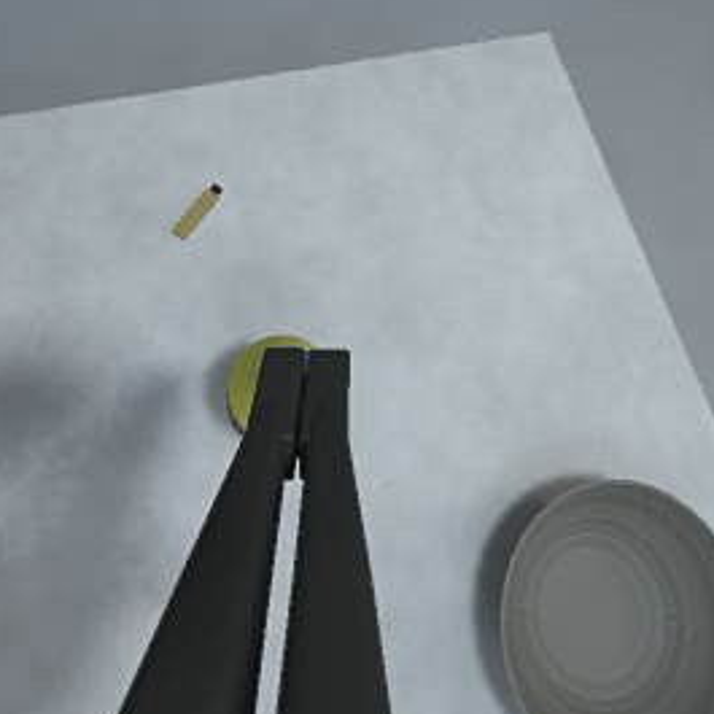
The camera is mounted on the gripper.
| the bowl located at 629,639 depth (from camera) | 48.8cm |
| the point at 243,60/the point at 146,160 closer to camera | the point at 146,160 |
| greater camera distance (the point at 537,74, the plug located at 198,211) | the point at 537,74 |
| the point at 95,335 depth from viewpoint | 45.0cm |
